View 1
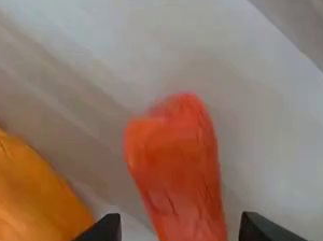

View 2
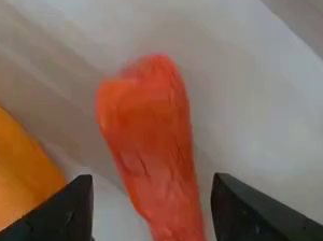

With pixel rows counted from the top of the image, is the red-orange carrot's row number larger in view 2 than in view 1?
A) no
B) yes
A)
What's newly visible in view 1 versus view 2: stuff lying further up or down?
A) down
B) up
B)
